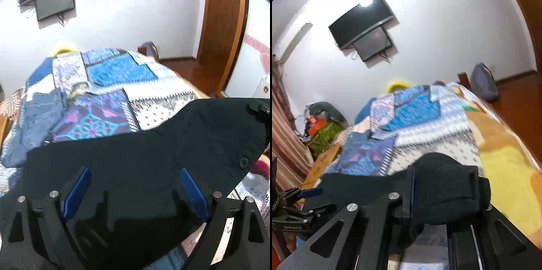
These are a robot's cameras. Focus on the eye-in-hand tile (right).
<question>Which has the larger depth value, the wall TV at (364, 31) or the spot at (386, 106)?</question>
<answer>The wall TV at (364, 31) lies farther out.</answer>
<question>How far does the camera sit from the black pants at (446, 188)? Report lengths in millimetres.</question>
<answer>75 millimetres.</answer>
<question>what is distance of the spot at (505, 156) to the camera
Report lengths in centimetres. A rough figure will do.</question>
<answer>It's roughly 23 centimetres from the lens.</answer>
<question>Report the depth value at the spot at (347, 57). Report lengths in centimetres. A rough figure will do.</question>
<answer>Around 135 centimetres.</answer>
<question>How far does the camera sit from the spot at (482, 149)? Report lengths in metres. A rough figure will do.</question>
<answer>I'd estimate 0.28 metres.</answer>
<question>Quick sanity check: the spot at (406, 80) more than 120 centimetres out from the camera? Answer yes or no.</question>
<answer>yes</answer>
